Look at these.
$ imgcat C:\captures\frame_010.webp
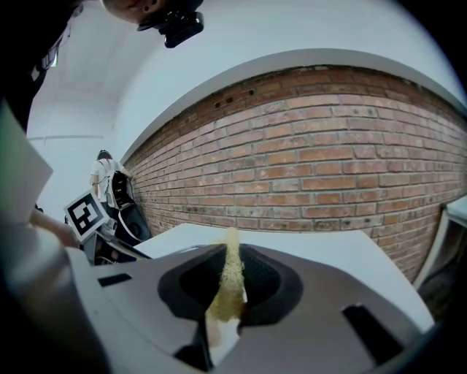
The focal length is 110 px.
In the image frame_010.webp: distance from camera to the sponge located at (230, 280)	8.9cm.
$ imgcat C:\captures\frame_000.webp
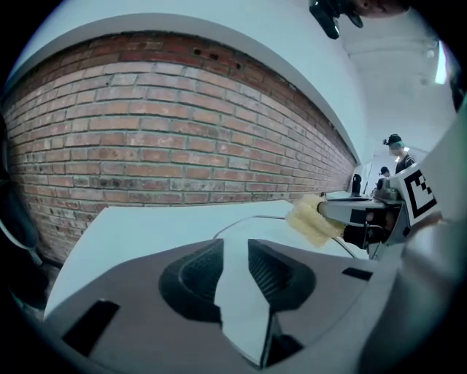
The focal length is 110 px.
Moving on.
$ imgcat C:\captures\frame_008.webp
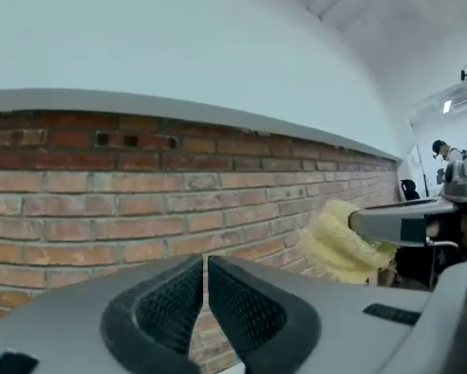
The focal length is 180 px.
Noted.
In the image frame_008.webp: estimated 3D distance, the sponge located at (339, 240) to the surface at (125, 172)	44.8cm.
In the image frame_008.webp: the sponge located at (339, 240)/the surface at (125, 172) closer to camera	The sponge located at (339, 240).
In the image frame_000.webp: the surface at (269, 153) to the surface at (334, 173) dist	121.9cm.
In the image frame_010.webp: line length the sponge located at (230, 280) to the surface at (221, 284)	1.0cm.
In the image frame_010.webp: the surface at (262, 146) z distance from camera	45.2cm.
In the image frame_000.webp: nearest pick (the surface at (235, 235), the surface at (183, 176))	The surface at (235, 235).
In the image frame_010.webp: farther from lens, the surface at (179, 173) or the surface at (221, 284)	The surface at (179, 173).
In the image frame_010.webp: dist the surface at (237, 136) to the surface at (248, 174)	19.0cm.
